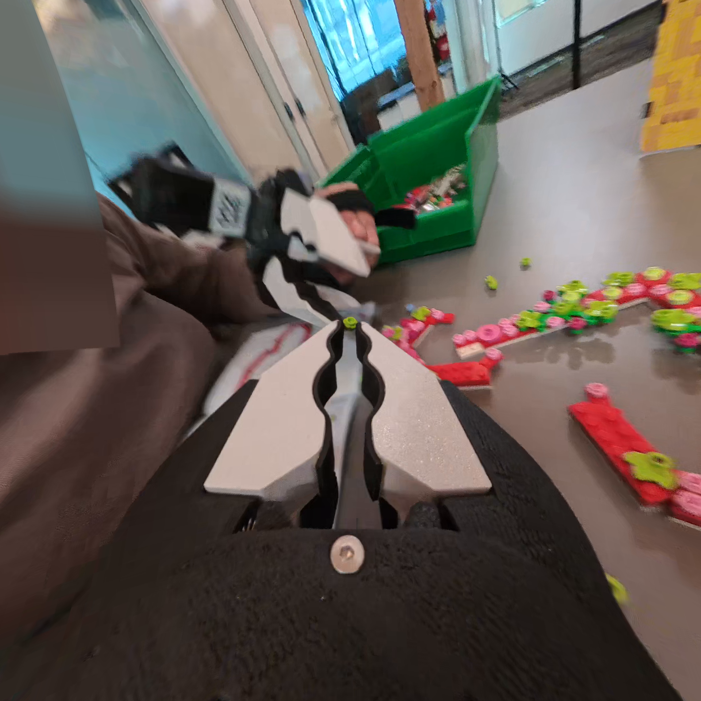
**Question:** The table at <569, 197> or pixel <254, 388>, farther from camera?
**Answer:** The more distant is the table at <569, 197>.

**Question:** Pixel <223, 21> or pixel <694, 103>, farther from camera?
**Answer:** The more distant is pixel <223, 21>.

**Question:** Pixel <667, 656> or pixel <177, 109>, farther from camera?
**Answer:** The more distant is pixel <177, 109>.

**Question:** Pixel <238, 155> or pixel <314, 1>, farther from camera?
**Answer:** The more distant is pixel <314, 1>.

